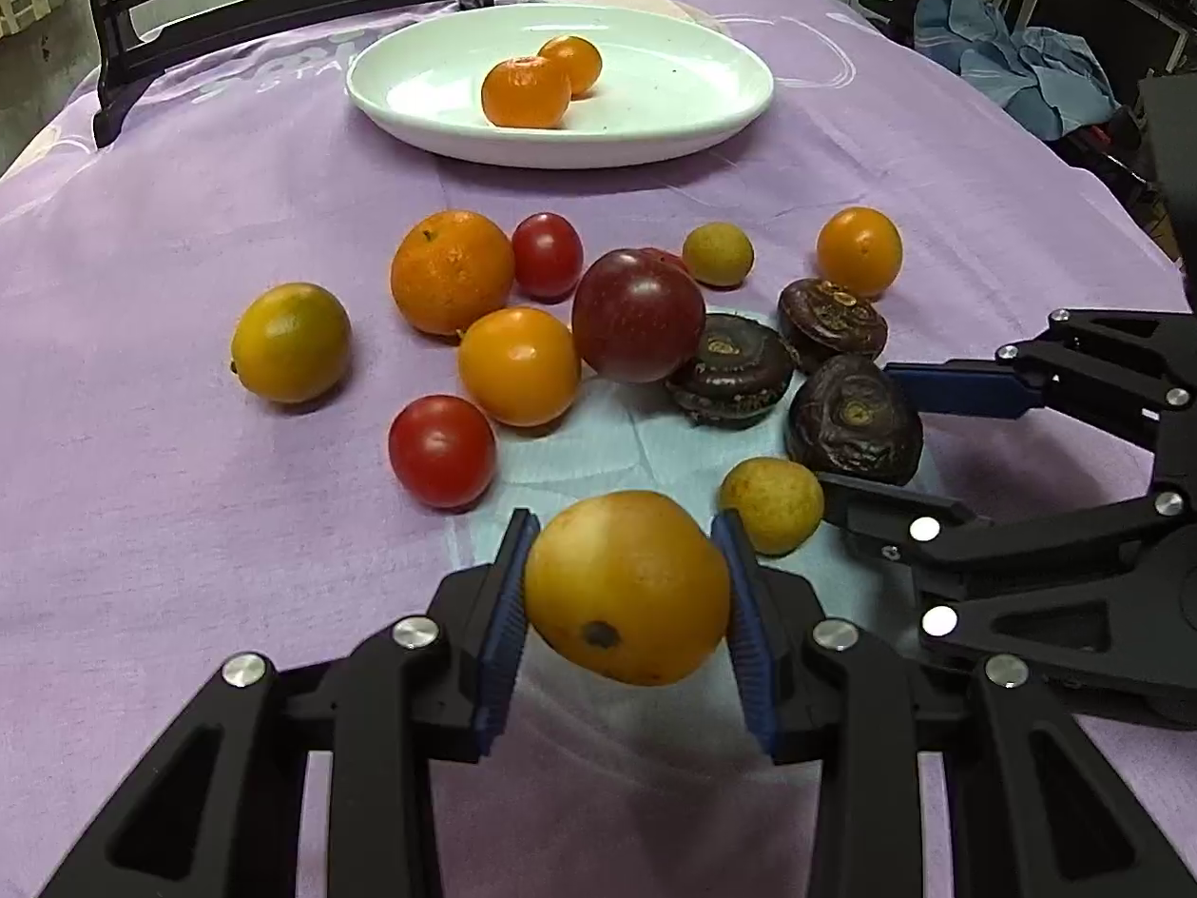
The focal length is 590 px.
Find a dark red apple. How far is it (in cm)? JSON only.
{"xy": [641, 314], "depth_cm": 15.2}
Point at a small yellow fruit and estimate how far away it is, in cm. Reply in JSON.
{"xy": [778, 498], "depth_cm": 14.4}
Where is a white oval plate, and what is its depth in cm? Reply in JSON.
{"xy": [678, 86], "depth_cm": 35.1}
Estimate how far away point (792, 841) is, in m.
0.10
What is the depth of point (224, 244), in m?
0.22
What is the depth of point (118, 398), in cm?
16.0
